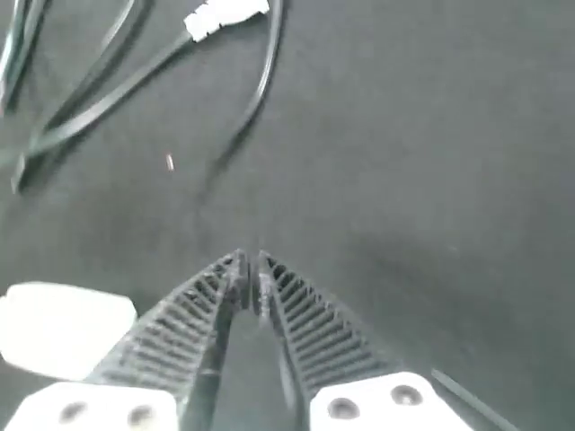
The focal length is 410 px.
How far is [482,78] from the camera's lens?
205mm

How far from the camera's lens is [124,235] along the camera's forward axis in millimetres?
193

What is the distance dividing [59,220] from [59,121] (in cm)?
4.7

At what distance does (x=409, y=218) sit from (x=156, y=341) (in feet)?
0.463

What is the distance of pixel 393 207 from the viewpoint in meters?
0.197

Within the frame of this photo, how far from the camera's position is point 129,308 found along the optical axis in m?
0.188

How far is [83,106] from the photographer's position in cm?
19.7

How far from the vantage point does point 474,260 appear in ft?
0.644

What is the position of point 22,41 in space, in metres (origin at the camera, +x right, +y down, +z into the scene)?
(-0.127, -0.082, 0.199)

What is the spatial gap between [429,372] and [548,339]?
0.060 m

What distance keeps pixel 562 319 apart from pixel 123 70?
0.798ft

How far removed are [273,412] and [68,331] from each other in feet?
0.326

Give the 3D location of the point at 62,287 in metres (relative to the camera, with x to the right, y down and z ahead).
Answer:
(-0.102, 0.036, 0.190)

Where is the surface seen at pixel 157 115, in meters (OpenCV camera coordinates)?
(-0.060, -0.046, 0.198)

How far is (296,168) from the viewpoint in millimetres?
198

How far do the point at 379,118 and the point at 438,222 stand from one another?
58mm

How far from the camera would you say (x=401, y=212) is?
0.197 m

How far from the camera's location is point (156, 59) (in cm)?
20.1
